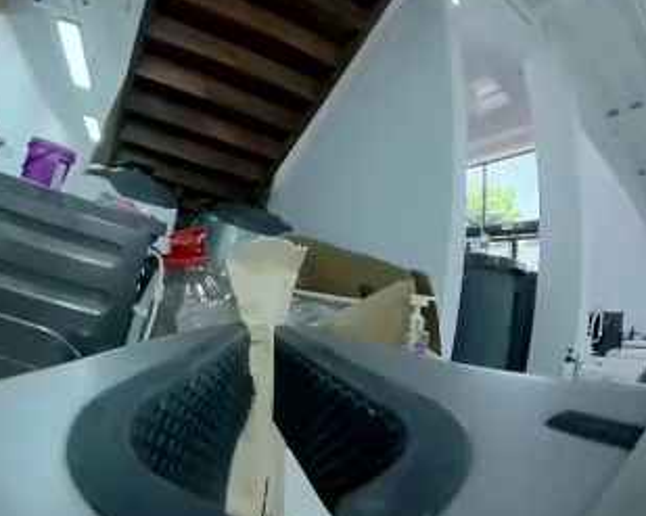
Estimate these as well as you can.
Between the surface at [21, 224] and the surface at [176, 184], how much farther out is the latter? Tell me briefly.
=> Just about 1.83 m.
If you measured from the camera, would the surface at [260, 141] or the surface at [245, 3] be closer? Tell me briefly.
=> The surface at [245, 3], I think.
I'm wondering how far the surface at [523, 199] is from the surface at [21, 224]. Tell me briefly.
=> Approximately 4.45 m.
